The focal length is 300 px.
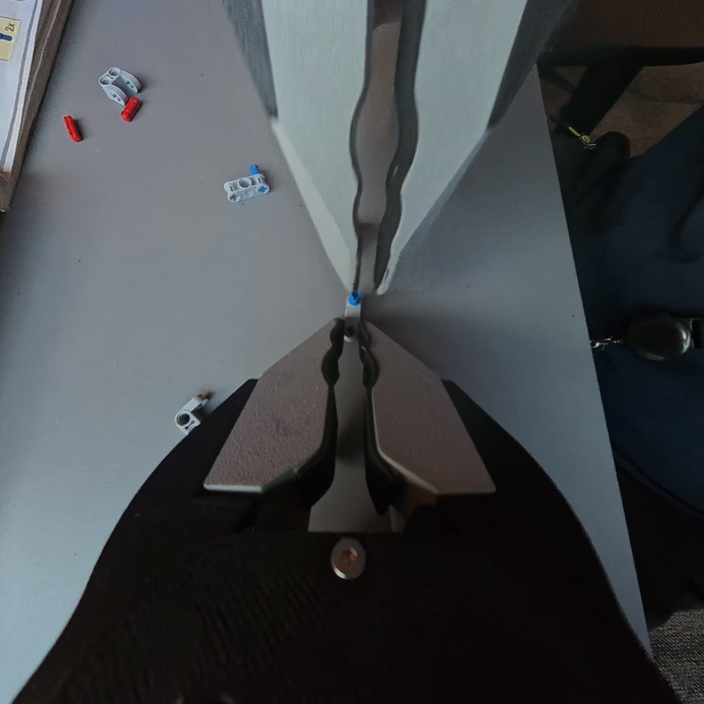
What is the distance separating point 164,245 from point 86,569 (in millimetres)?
152

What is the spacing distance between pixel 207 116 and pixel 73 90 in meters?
0.08

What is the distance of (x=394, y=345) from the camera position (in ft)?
0.37

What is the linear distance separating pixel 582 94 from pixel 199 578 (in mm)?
533

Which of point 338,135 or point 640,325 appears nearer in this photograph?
point 338,135

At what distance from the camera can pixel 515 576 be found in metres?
0.05

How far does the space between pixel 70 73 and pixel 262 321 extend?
0.658 ft

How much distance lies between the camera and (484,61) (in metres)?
0.08

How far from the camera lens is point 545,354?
15.8cm

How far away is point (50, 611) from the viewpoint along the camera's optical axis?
0.12m

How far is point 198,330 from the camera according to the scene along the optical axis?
5.87 inches

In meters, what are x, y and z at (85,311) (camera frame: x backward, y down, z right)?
(-0.147, -0.020, -0.133)

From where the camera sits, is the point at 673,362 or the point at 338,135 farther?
the point at 673,362

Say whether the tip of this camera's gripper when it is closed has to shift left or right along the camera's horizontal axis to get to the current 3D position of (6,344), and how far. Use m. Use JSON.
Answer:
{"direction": "left", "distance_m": 0.165}

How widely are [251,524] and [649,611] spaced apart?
35.2cm

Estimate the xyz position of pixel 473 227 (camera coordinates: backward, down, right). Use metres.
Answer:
(-0.174, -0.073, 0.072)

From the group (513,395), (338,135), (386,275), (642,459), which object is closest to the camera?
(338,135)

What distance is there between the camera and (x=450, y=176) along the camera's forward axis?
0.09 metres

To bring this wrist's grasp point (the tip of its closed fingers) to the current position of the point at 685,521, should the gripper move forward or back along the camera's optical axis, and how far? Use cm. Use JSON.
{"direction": "forward", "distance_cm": 9.4}

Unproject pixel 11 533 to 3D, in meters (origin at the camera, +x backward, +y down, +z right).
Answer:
(-0.123, 0.076, -0.142)

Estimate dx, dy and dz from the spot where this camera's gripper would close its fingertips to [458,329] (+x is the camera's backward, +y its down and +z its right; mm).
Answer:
(-6, 3, 58)

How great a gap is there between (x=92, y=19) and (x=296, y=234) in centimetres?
20.4

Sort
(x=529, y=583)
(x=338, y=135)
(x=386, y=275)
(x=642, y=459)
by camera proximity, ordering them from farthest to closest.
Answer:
(x=642, y=459) → (x=386, y=275) → (x=338, y=135) → (x=529, y=583)

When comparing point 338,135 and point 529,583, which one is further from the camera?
point 338,135

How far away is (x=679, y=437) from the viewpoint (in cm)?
20.1

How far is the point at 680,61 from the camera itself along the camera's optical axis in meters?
0.28

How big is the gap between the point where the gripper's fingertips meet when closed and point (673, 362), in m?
0.21
